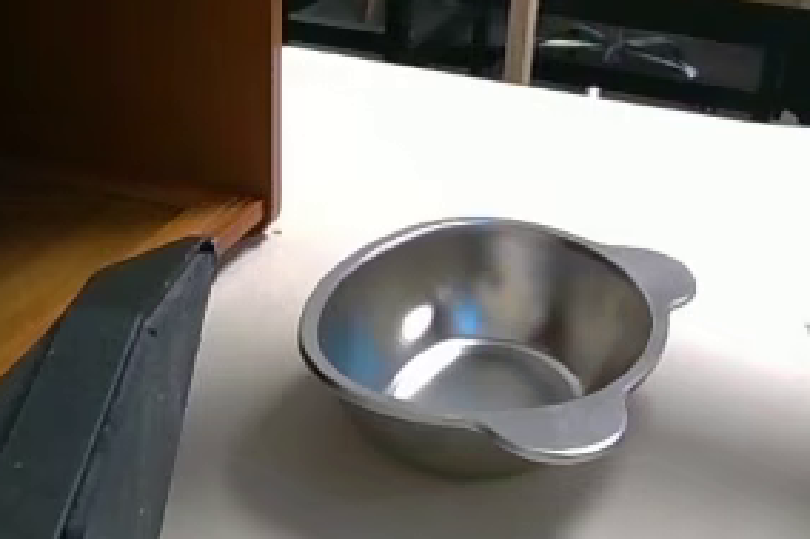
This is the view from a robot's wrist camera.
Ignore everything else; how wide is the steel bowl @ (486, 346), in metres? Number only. 0.114
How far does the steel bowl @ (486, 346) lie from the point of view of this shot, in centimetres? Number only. 43.6
